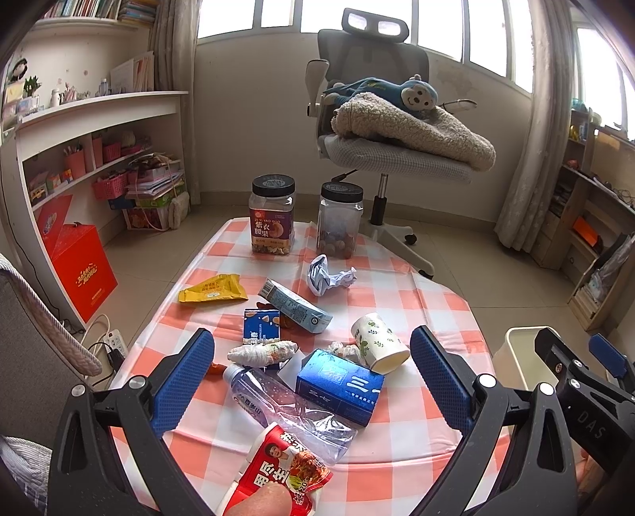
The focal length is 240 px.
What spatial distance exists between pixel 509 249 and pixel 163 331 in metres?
1.849

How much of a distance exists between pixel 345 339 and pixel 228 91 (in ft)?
4.546

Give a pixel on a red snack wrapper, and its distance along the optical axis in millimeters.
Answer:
(284, 472), 178 millimeters

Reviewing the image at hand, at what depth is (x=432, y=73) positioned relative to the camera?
93.5 cm

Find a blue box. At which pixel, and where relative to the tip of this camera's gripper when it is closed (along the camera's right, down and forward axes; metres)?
[340, 384], offset (0.036, 0.117, 0.148)

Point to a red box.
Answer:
(81, 266)

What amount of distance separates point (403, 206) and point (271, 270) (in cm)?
116.8

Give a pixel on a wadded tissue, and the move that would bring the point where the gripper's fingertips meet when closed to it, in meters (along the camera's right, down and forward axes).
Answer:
(262, 352), offset (-0.065, 0.082, 0.169)

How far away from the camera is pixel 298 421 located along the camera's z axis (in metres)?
0.240

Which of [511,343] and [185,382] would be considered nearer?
[185,382]

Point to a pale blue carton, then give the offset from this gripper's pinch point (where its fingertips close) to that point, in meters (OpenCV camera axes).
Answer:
(296, 306), offset (-0.025, 0.032, 0.245)

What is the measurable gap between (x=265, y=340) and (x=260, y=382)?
8.1cm

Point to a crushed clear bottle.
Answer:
(286, 401)

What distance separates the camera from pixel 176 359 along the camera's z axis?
7.9cm

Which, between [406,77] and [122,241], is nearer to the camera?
[406,77]

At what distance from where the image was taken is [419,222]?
1442 mm

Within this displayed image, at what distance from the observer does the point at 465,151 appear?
0.568 metres

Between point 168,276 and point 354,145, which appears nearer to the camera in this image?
point 354,145

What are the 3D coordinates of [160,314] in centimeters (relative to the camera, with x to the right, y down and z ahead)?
(-28.7, 9.7, 39.2)

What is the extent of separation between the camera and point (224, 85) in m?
1.044

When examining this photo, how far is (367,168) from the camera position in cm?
57.8

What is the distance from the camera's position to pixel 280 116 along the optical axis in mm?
1167

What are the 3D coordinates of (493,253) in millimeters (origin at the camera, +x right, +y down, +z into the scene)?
(1111, -57, 1202)
